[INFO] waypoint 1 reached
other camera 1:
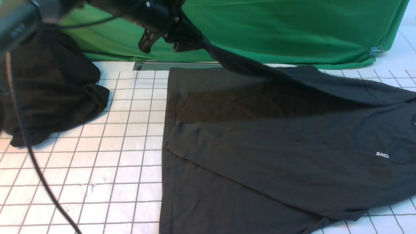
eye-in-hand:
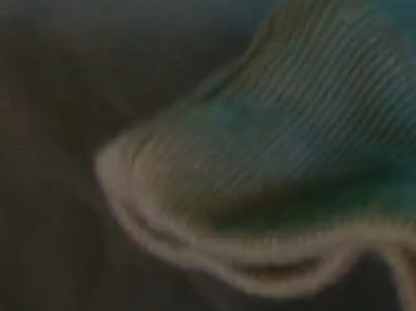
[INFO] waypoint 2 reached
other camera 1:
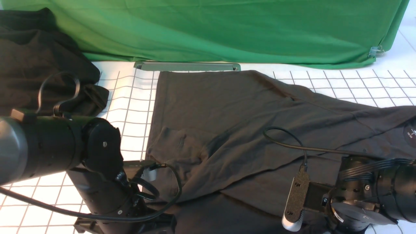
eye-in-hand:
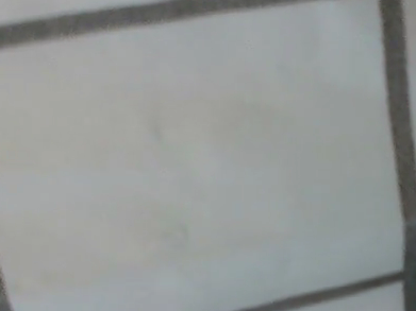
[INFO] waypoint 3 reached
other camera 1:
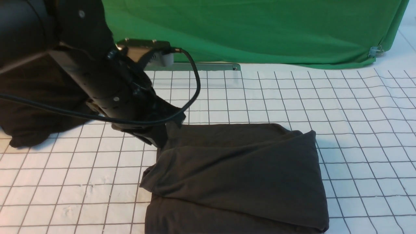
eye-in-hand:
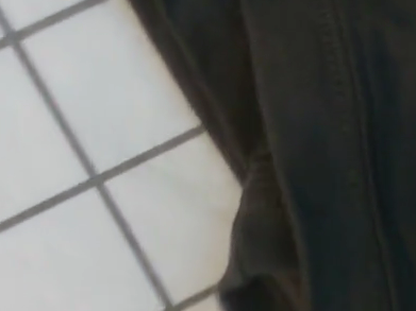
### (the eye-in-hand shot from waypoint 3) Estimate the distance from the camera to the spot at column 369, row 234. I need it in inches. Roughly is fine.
Its depth is about 8 inches.

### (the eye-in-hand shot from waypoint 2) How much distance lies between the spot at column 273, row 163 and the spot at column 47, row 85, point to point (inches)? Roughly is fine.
Close to 1 inch.

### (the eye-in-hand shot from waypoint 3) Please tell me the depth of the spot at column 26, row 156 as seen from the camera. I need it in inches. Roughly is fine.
10 inches or so.

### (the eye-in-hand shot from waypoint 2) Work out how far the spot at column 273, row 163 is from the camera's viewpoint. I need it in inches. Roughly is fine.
Roughly 4 inches from the viewpoint.

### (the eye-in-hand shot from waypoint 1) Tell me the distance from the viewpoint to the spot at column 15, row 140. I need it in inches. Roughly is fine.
Maybe 11 inches.

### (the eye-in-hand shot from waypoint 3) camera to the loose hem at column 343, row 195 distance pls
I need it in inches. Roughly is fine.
It's roughly 8 inches from the lens.

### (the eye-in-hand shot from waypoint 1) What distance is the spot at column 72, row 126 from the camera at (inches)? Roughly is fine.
Close to 11 inches.

